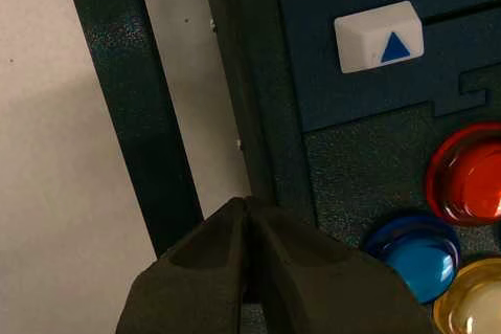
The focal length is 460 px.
Which way would a fan aimed from the coloured buttons at (481, 174) at the white slider at (380, 37) push the air, left or right as seen by the camera?
Left.
Suppose the image is rotated 180 degrees. Which of the coloured buttons at (481, 174) or the white slider at (380, 37) would end up nearer the bottom edge?
The white slider.
If the picture were rotated 270 degrees clockwise, would the coloured buttons at (481, 174) appear above or below the white slider at (380, 37)?
Above.
Ranking the objects by how close they appear to the image's bottom edge, closest first, does the white slider at (380, 37) rank above the coloured buttons at (481, 174)?
No.
